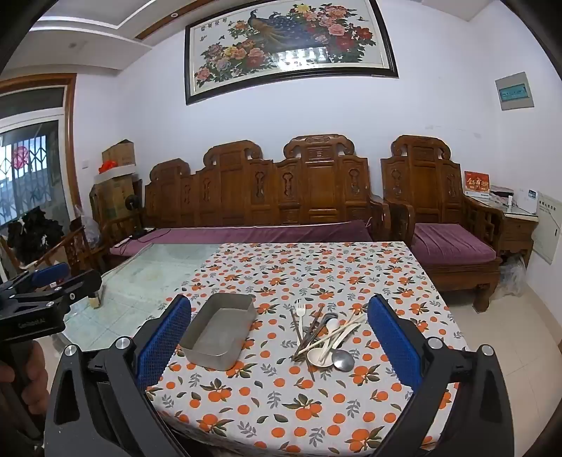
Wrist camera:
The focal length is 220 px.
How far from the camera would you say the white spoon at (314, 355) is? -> 1.3 ft.
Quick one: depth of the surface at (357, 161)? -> 4.7 ft.
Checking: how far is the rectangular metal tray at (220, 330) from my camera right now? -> 1.6 ft.
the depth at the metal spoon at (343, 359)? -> 1.2 ft.
